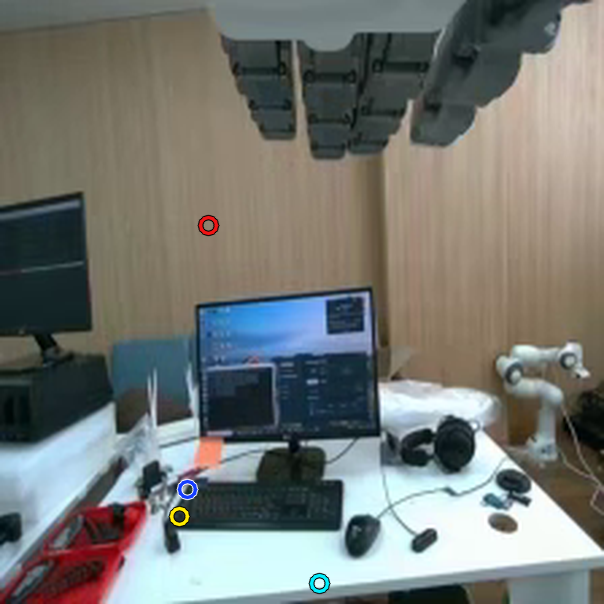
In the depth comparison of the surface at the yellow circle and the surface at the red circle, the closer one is the surface at the yellow circle.
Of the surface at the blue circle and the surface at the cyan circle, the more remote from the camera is the surface at the blue circle.
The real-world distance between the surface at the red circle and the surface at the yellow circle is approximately 2.08 m.
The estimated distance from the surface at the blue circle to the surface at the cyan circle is 0.48 m.
